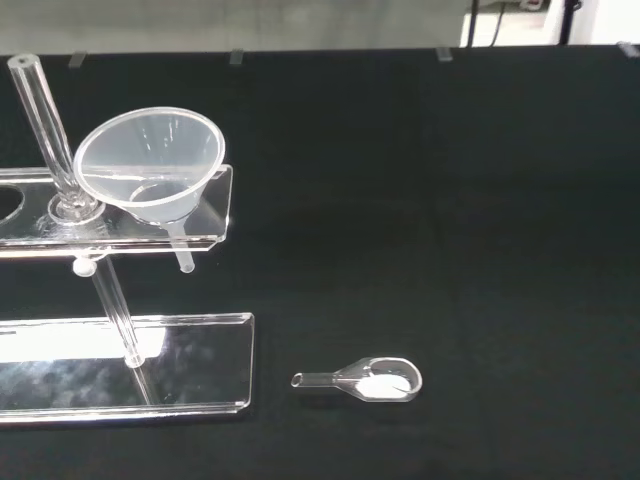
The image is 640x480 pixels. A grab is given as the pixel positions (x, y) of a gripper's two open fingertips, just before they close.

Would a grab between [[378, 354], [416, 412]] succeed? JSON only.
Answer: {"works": true}

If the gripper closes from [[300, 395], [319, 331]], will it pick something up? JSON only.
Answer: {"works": false, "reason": "misses"}

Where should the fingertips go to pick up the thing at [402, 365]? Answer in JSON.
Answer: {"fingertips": [[374, 399], [380, 355]]}

